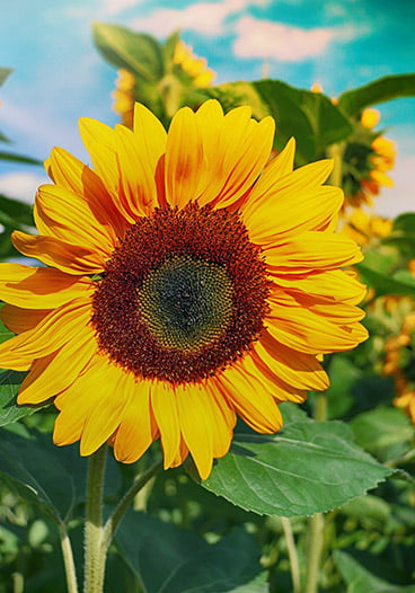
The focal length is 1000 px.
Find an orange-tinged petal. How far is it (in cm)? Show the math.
Pixel: (183, 158)
Endpoints: (179, 208), (186, 107)
Span in pixels = √((186 − 179)² + (208 − 107)²) = 101 px
Physical span ≈ 4.8 cm
Distance = focal length × physical span / span in pixels = 1000 × 4.8 / 101 = 47.5 cm
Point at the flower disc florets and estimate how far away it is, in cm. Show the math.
Pixel: (180, 295)
Endpoints: (124, 365), (239, 221)
Span in pixels = √((239 − 124)² + (365 − 221)²) = 184 px
Physical span ≈ 9.5 cm
Distance = focal length × physical span / span in pixels = 1000 × 9.5 / 184 = 51.6 cm
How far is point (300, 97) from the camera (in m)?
0.63
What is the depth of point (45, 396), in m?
0.47
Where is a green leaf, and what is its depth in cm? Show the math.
Pixel: (294, 470)
Endpoints: (202, 481), (387, 468)
Span in pixels = √((387 − 202)² + (481 − 468)²) = 185 px
Physical span ≈ 9.9 cm
Distance = focal length × physical span / span in pixels = 1000 × 9.9 / 185 = 53.5 cm
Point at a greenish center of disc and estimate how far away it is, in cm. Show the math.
Pixel: (186, 302)
Endpoints: (158, 343), (213, 264)
Span in pixels = √((213 − 158)² + (343 − 264)²) = 96 px
Physical span ≈ 5.0 cm
Distance = focal length × physical span / span in pixels = 1000 × 5.0 / 96 = 52.1 cm
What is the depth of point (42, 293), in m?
0.48
